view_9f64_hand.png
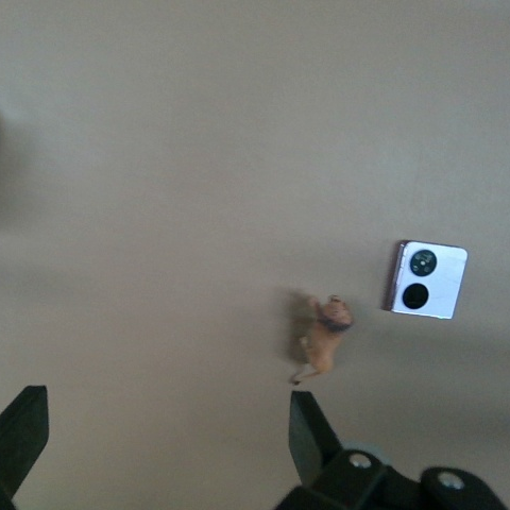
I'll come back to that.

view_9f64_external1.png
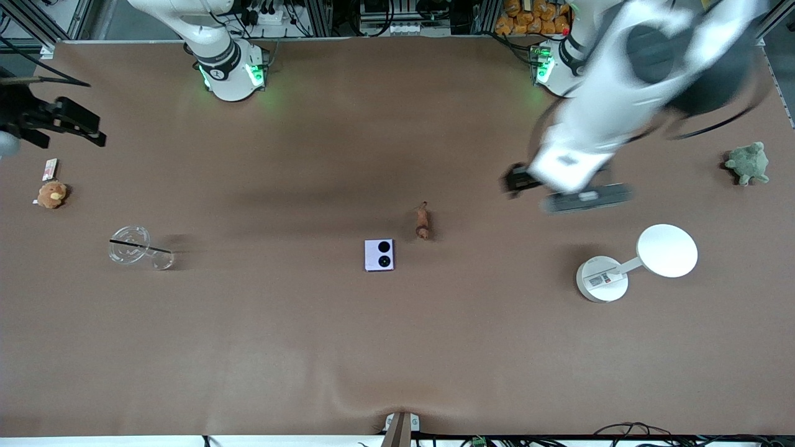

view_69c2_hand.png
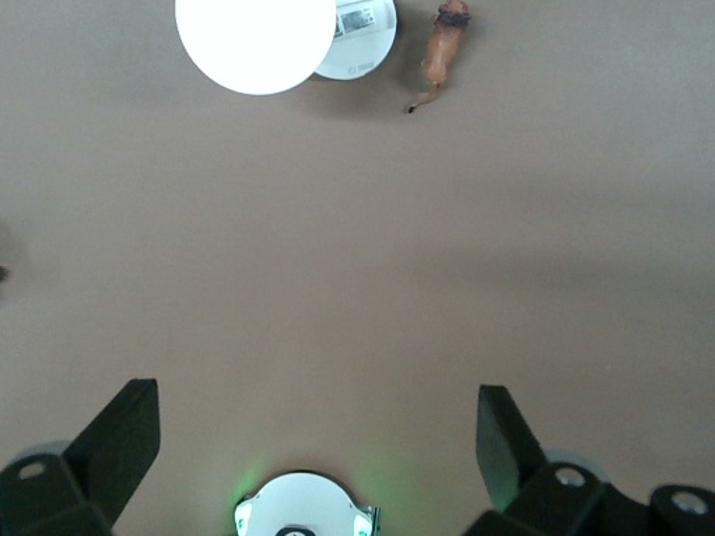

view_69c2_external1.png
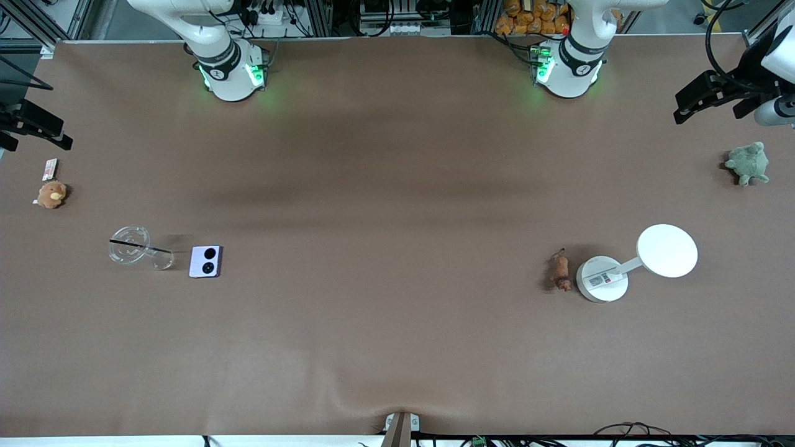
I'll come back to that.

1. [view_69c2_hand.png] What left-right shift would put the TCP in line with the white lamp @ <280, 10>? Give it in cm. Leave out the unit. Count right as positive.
-4.3
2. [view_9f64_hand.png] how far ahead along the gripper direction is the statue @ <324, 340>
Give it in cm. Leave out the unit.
28.3
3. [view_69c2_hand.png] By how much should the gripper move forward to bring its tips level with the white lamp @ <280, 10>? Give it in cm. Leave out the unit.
24.8
